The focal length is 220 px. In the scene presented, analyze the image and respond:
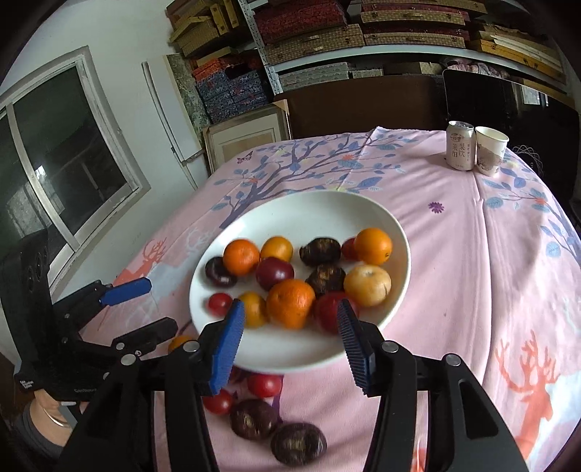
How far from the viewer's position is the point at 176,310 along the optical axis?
28.0cm

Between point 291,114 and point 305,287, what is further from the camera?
point 291,114

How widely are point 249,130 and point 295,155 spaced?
2.802 ft

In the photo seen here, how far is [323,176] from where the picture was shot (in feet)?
1.421

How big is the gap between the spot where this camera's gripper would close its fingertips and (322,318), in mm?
57

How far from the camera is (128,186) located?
108.0 cm

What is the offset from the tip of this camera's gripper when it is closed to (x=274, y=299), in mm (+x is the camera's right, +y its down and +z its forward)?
(-17, 9, 64)

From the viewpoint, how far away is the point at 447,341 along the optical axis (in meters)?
0.154

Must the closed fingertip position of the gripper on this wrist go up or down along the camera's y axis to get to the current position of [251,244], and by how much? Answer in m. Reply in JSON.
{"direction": "up", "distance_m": 0.041}

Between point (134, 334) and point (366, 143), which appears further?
point (366, 143)

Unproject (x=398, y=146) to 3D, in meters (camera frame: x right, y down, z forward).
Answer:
(0.249, -0.239, 0.447)

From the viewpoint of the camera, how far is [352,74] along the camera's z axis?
89.1 cm

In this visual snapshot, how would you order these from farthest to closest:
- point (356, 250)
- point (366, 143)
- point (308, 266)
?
point (366, 143) > point (308, 266) > point (356, 250)

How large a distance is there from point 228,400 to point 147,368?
0.431 feet

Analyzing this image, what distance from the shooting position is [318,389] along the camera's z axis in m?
0.165

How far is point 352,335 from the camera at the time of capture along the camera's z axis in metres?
0.089

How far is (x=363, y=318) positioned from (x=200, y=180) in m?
1.588

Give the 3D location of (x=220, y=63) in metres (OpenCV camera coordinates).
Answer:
(-0.490, -1.260, 1.081)

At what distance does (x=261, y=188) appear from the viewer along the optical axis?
1.533 feet

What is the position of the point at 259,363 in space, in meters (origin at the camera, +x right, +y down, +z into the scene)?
(-0.028, 0.099, 0.171)

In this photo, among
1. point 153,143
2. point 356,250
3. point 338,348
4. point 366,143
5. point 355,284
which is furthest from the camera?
point 153,143

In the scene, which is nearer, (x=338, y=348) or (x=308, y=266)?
(x=338, y=348)

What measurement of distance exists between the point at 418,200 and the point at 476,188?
12.8cm

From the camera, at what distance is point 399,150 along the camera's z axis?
431 millimetres

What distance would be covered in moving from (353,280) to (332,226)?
0.398ft

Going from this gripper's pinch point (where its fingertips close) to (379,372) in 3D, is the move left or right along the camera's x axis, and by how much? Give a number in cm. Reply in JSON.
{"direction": "right", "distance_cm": 3.1}

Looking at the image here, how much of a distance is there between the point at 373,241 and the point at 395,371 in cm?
15.9
